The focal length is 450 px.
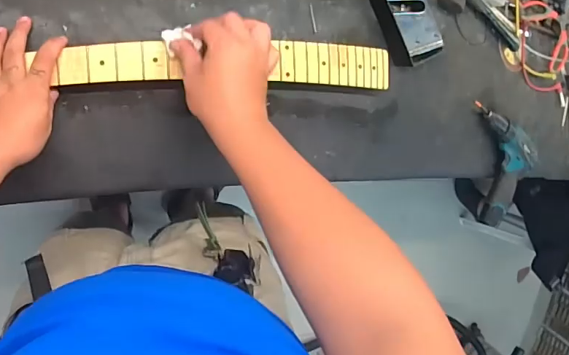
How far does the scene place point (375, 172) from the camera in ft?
2.276

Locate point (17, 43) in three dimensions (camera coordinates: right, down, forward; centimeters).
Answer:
(-27.7, -16.1, 41.3)

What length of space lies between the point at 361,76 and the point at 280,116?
129mm

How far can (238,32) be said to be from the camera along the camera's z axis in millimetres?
460

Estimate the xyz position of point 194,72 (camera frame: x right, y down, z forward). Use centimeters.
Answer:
(-9.2, -11.5, 47.1)

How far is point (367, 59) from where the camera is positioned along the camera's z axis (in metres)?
0.612

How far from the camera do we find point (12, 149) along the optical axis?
1.236ft

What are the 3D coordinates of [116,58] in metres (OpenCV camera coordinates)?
(-0.183, -0.141, 0.475)

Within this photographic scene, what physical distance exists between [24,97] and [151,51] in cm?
15.6

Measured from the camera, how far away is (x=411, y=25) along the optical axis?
2.059ft

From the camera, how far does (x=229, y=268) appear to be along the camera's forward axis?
0.576 metres

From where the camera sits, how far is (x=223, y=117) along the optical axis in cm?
44.4

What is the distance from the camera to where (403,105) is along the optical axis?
68.0 cm

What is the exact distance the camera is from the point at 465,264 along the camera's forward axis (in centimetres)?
199.5
